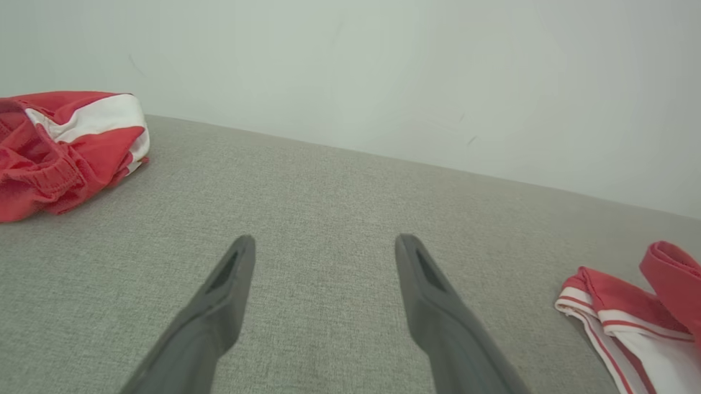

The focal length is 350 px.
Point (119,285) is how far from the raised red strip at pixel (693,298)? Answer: Approx. 356 mm
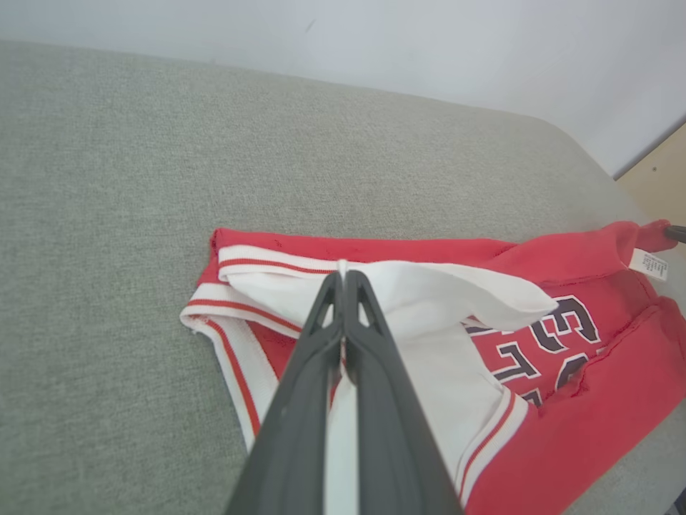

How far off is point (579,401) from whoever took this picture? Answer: Approx. 218 mm
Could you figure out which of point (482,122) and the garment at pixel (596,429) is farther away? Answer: Point (482,122)
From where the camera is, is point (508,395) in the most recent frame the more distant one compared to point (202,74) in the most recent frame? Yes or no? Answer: No
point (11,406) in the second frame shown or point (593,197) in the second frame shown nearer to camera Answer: Point (11,406) in the second frame shown
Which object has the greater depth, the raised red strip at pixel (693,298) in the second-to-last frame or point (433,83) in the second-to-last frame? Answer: Point (433,83) in the second-to-last frame
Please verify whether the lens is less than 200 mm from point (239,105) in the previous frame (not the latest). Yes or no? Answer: No
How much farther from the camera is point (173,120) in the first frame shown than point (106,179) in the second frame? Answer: 265 mm
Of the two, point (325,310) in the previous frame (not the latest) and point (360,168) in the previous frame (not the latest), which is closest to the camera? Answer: Point (325,310) in the previous frame (not the latest)
